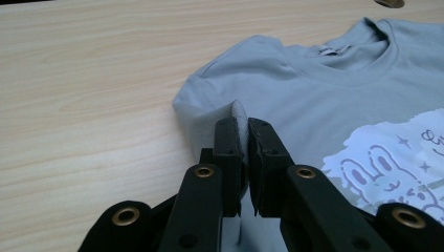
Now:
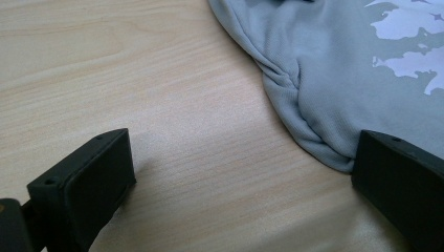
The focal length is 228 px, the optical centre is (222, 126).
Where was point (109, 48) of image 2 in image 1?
out of view
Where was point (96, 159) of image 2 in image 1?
on the gripper
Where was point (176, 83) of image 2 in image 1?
out of view
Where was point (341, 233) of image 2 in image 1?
out of view
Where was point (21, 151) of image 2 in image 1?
out of view
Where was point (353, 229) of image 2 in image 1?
out of view
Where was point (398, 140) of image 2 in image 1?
on the gripper
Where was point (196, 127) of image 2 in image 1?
out of view
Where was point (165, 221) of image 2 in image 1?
out of view
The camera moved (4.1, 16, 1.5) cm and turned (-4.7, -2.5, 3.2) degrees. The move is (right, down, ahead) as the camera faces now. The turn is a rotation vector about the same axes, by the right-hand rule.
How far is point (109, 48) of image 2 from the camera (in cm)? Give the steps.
In image 1: out of view, so can't triangulate
Depth by eye ≈ 12.9 cm
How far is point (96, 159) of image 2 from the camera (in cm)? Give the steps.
In image 1: it moves with the camera, so can't triangulate
Depth by eye ≈ 6.5 cm
